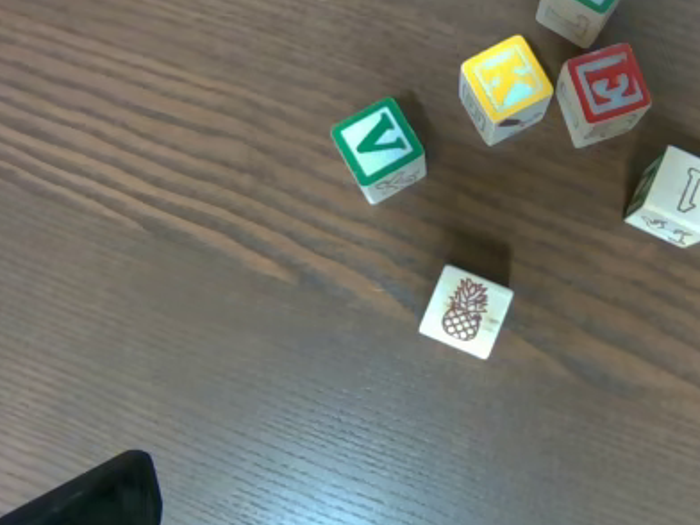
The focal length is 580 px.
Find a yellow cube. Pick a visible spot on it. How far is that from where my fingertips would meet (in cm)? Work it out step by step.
Where the fingertips would meet: pixel (427, 486), depth ≈ 9.5 cm
Yellow cube: pixel (504, 90), depth ≈ 24.2 cm
Ahead = object depth - fingertip depth = 24.2 - 9.5 = 14.7 cm
Right of the fingertips ≈ 3.1 cm
Down from the fingertips ≈ -11.3 cm
Straight-line distance = sqrt(ahead^2 + right^2 + down^2) = sqrt(14.7^2 + 3.1^2 + (-11.3)^2) = 18.8 cm
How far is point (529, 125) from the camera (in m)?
0.270
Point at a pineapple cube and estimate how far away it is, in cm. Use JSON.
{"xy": [468, 311], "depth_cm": 23.2}
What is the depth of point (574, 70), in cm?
24.3
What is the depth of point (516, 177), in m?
0.269
